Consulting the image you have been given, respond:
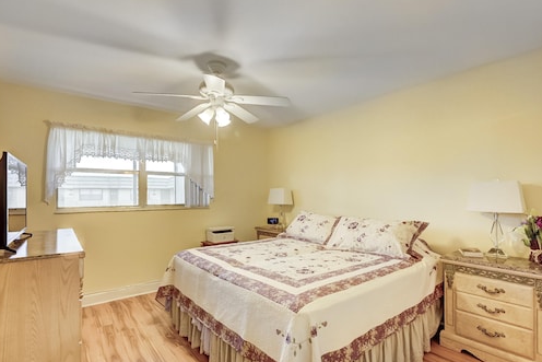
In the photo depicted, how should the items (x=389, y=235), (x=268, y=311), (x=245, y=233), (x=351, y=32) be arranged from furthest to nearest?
1. (x=245, y=233)
2. (x=389, y=235)
3. (x=351, y=32)
4. (x=268, y=311)

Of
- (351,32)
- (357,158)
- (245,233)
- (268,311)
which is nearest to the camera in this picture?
(268,311)

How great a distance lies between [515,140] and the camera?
229cm

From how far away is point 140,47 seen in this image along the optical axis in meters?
2.32

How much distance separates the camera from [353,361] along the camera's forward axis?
156 centimetres

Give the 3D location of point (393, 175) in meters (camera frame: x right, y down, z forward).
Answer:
(1.40, -0.06, 3.16)

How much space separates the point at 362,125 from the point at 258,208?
222 centimetres

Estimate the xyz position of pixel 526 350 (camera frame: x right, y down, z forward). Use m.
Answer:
(1.80, 1.19, 1.84)

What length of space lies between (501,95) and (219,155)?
136 inches

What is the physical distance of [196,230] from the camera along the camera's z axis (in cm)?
416

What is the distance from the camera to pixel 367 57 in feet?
7.88

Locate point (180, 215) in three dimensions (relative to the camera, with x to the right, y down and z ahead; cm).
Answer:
(-124, 50, 405)

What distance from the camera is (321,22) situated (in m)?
1.95

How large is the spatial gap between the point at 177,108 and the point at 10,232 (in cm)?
255

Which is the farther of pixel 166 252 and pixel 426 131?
pixel 166 252

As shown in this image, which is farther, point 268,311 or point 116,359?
point 116,359

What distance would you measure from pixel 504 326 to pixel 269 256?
1873 millimetres

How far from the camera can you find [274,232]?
13.6ft

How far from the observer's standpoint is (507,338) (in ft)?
6.30

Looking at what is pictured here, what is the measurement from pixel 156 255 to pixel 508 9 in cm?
419

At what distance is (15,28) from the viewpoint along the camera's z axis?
2135mm

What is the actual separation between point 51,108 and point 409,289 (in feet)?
13.1
